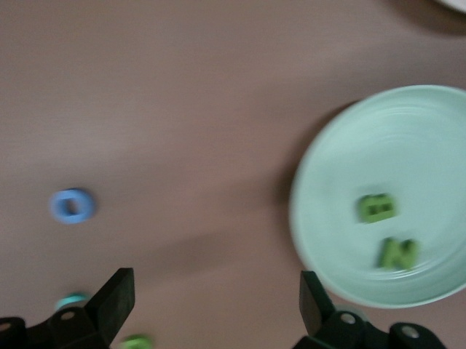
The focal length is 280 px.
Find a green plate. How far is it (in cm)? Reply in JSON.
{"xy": [395, 145], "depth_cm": 24.1}
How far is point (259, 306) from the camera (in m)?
0.277
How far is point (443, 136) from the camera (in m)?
0.232
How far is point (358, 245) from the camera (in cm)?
25.9
